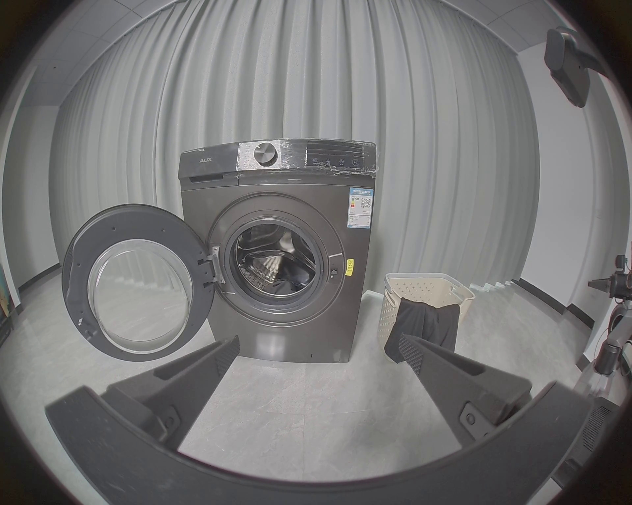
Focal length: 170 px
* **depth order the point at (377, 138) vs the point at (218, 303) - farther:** The point at (377, 138).
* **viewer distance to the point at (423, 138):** 0.846 metres.
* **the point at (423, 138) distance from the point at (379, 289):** 1.088 metres.
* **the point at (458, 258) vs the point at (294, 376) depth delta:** 0.486 metres.
